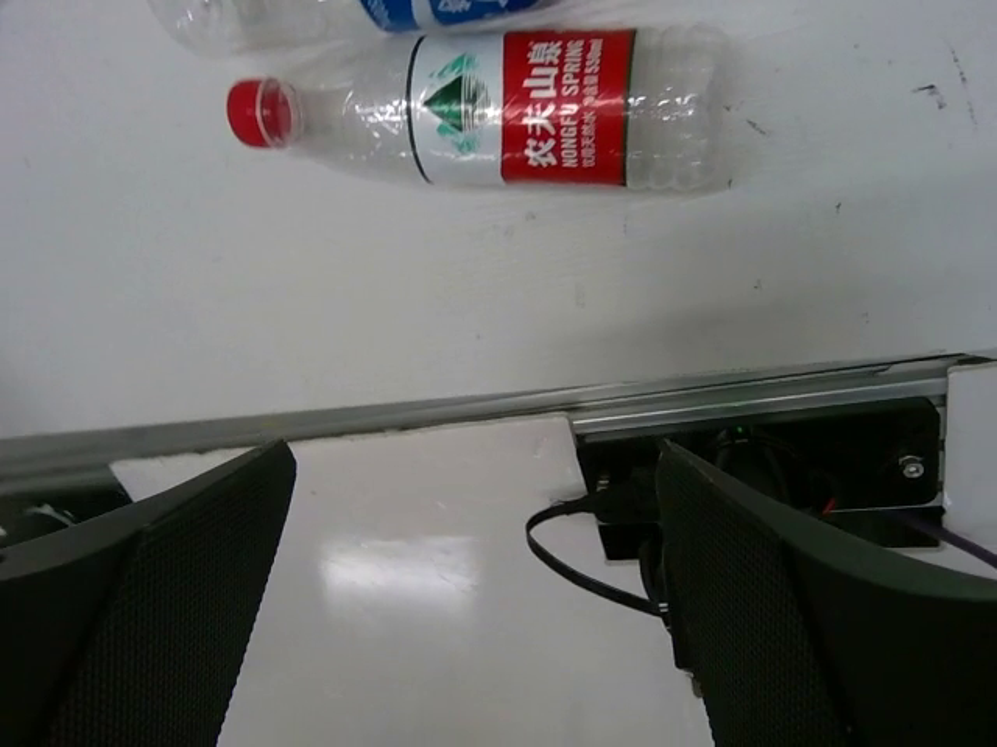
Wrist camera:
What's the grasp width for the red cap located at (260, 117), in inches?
1.1 in

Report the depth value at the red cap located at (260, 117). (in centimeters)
28.6 cm

